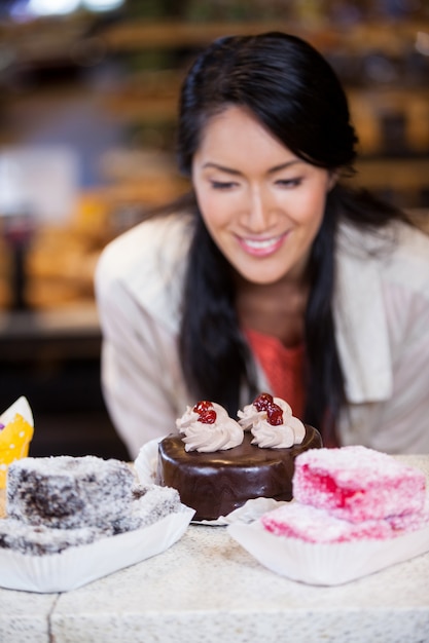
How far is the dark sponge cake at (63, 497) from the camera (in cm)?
117.0
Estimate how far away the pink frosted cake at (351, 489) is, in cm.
116.6
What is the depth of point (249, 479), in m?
1.25
